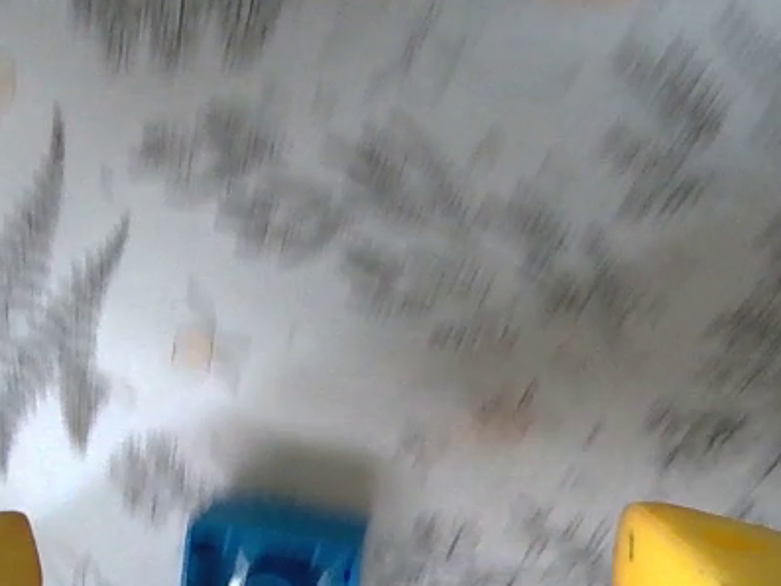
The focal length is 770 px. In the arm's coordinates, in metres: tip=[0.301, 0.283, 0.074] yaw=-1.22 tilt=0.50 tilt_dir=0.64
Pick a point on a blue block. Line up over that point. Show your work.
Blue block: at (270, 571)
Going straight down, the gripper lands at: (372, 443)
Error right in the image ≈ -0.017 m
Error up in the image ≈ -0.018 m
Image right, in the arm's axes = (cos(yaw), sin(yaw)) = (cos(-1.22), sin(-1.22)) = (0.344, -0.939)
Image up, in the arm's axes = (-sin(yaw), cos(yaw)) = (0.939, 0.344)
Move = error right * image right + error up * image up = -0.017 * (0.344, -0.939) + (-0.018) * (0.939, 0.344) = (-0.023, 0.010) m
New position = tip + move = (0.301, 0.283) + (-0.023, 0.010) = (0.278, 0.293) m
Distance to move = sqrt((-0.023)^2 + 0.010^2) = 0.025 m
Already lined up (within 0.02 m)? 0.025 >= 0.02, so no
